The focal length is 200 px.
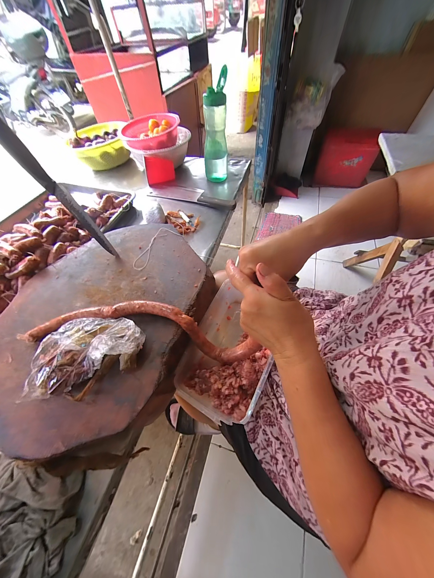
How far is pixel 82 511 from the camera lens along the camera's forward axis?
0.962 ft

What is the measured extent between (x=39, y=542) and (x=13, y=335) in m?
0.30

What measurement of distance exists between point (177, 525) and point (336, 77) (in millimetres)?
2477

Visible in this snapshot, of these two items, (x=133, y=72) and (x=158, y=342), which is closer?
(x=158, y=342)

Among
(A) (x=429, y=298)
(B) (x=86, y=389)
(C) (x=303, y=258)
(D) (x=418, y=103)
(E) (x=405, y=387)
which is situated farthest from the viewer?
(D) (x=418, y=103)

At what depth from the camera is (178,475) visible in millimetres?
839

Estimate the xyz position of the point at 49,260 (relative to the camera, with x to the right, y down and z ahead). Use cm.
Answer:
(-40.7, -6.8, 47.5)

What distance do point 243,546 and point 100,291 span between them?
3.163 feet

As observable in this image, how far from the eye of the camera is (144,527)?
0.76m

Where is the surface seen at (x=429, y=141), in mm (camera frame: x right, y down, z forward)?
(780, -544, 719)

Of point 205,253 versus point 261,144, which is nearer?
point 205,253

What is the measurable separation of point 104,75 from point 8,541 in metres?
2.00

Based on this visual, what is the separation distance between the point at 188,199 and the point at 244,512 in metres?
1.15

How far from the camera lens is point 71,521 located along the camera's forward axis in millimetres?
275

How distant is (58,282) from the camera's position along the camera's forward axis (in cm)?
41.8

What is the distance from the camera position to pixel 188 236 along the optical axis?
2.008 feet

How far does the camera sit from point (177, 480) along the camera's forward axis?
827 millimetres

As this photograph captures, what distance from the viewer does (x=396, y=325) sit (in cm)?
20.5

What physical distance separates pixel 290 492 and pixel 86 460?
319 millimetres

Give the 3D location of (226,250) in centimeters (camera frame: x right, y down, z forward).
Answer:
(7.4, -30.7, 154.8)

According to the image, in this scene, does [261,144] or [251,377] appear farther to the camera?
[261,144]

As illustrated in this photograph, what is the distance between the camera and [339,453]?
202 mm

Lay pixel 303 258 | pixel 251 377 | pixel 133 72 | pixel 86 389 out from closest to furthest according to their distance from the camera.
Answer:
1. pixel 303 258
2. pixel 86 389
3. pixel 251 377
4. pixel 133 72
